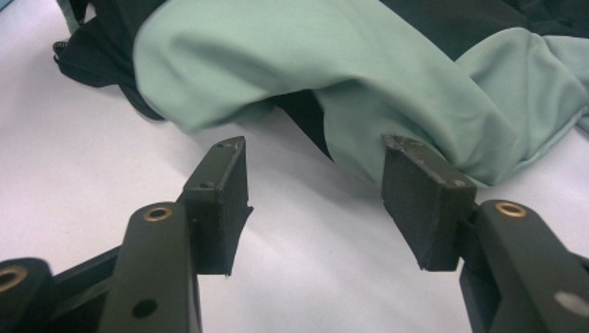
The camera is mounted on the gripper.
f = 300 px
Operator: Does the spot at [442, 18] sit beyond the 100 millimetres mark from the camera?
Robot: yes
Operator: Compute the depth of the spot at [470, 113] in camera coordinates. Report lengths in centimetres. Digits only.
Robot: 11.2
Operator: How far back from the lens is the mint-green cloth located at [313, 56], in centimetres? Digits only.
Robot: 11.7
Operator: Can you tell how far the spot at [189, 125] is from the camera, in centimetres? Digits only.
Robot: 14.2
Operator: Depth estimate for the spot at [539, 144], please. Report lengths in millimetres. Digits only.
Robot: 151
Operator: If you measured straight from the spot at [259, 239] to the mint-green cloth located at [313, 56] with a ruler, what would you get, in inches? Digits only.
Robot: 4.0
